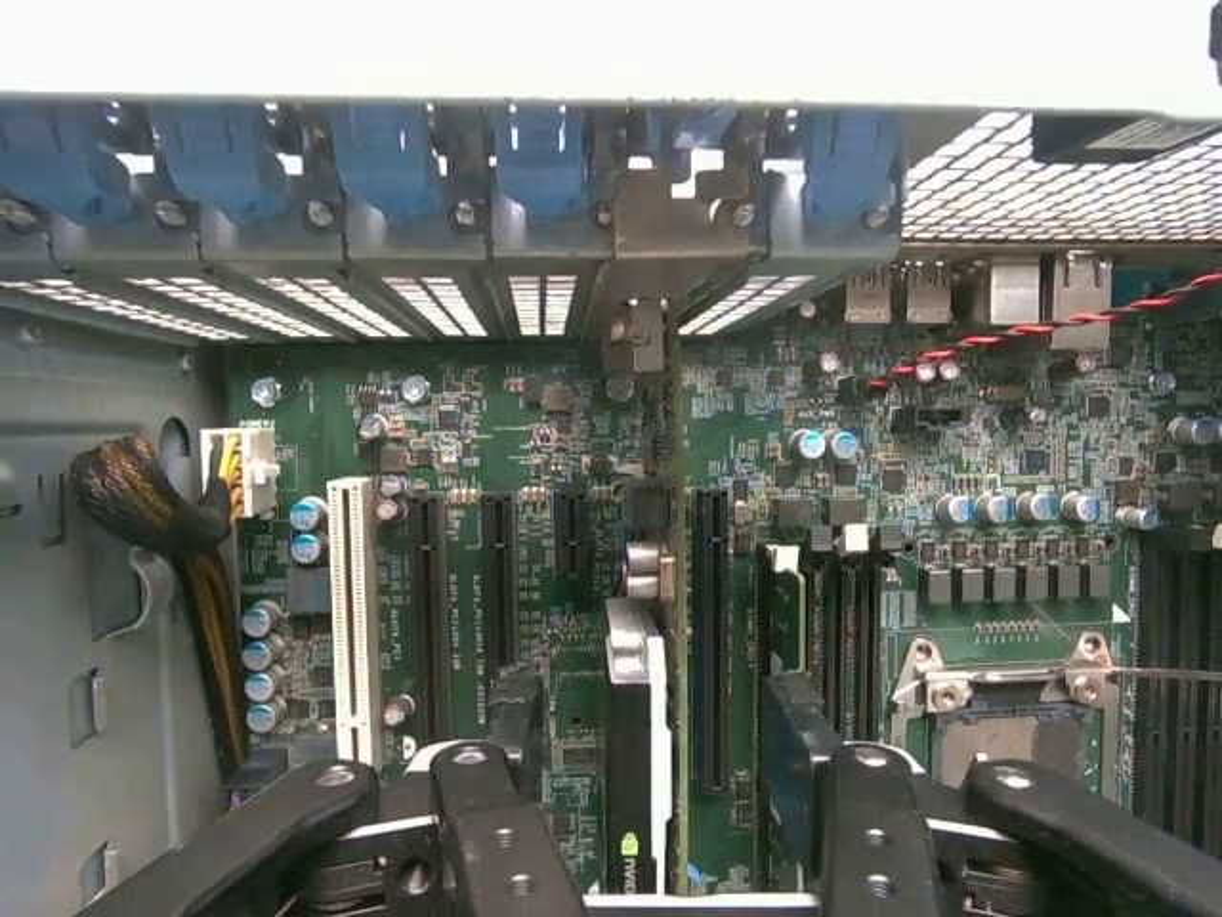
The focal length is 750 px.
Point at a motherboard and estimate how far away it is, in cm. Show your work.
Location: (919, 535)
Opposite edges: (247, 632), (1157, 573)
Apparent size = √((1157 - 247)² + (632 - 573)²) = 912 px
Actual size ≈ 27.9 cm
Depth = focal length × actual size / apparent size = 750 × 27.9 / 912 = 22.9 cm
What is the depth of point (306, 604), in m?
0.213
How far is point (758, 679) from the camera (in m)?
0.227
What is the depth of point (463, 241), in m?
0.109
